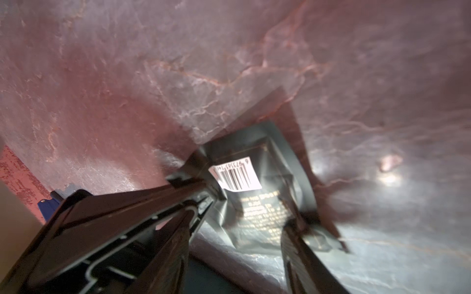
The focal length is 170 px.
Question: What would the coordinates of the white barcode label be in the camera's reference frame (x right, y down, z forward), in cm?
Answer: (0.1, 1.7, 9.6)

Question: Find the displacement vector from the gripper fingertips to the black packet, in cm, with components along the camera axes, x right, y down, z forward.
Answer: (1.7, -2.9, -0.4)

